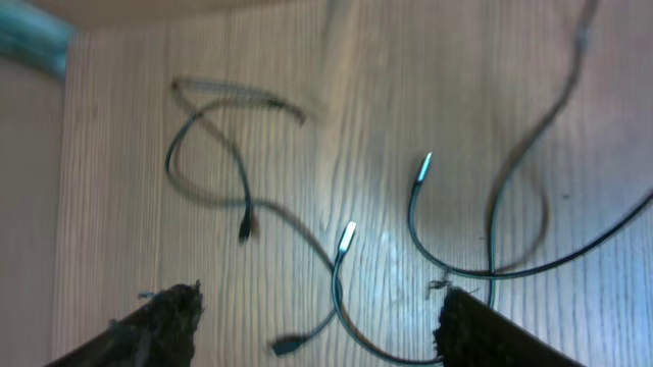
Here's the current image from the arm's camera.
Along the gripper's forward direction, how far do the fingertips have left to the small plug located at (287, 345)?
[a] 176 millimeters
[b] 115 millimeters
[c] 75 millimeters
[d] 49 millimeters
[a] 176 millimeters
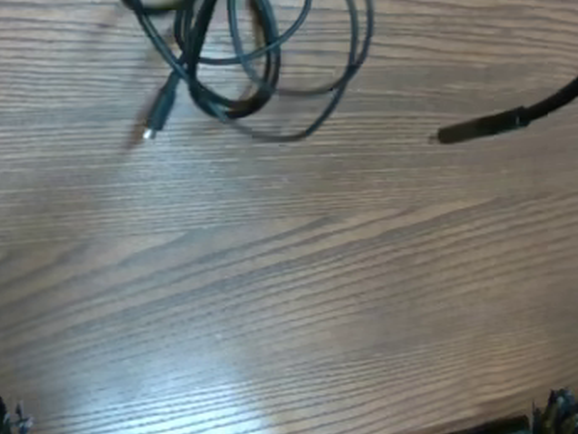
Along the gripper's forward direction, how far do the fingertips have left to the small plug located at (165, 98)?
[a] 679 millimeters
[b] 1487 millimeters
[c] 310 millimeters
[c] 310 millimeters
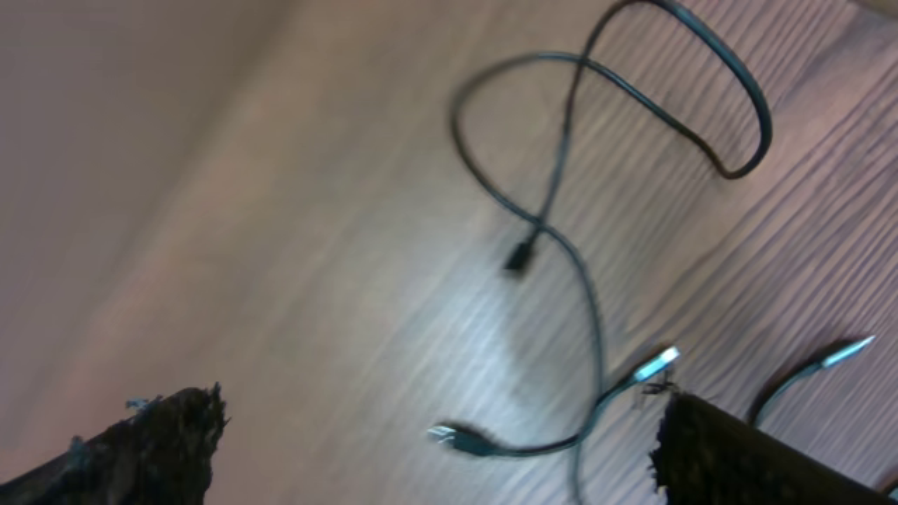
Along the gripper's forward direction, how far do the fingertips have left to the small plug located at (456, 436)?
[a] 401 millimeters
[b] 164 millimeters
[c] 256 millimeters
[b] 164 millimeters
